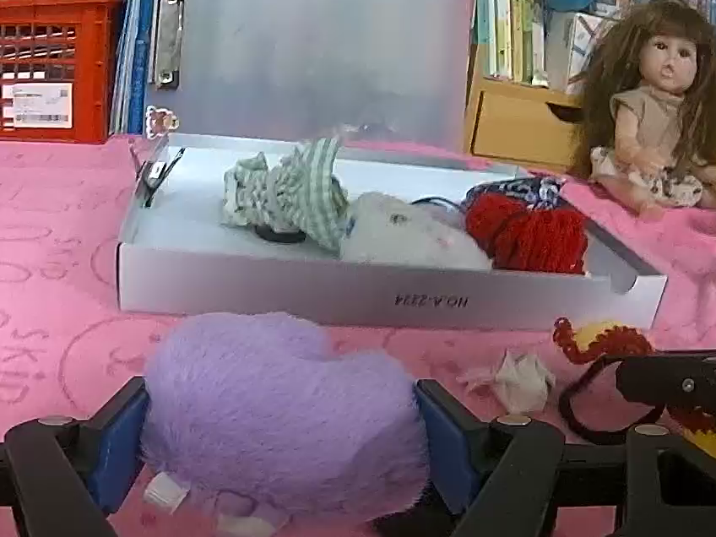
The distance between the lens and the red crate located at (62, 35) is 53.6 centimeters.
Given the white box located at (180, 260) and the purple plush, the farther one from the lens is the white box.
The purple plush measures 5.8 centimeters across.
